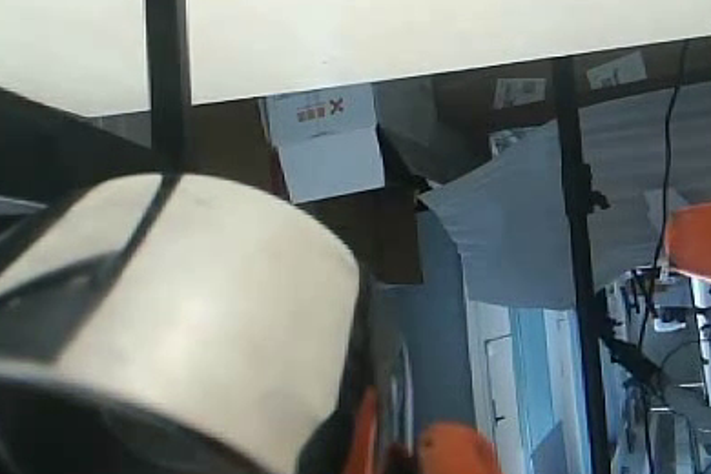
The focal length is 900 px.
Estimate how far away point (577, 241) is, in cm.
149.8
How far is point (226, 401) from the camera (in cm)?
8.7
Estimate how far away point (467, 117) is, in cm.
192.0
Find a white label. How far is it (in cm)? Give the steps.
Location: (622, 70)
Endpoints: (587, 78), (644, 64)
Span in the image = √((644 - 587)² + (78 - 64)²) = 59 px
Actual span ≈ 10.4 cm
Depth = focal length × actual span / span in the image = 900 × 10.4 / 59 = 158.6 cm
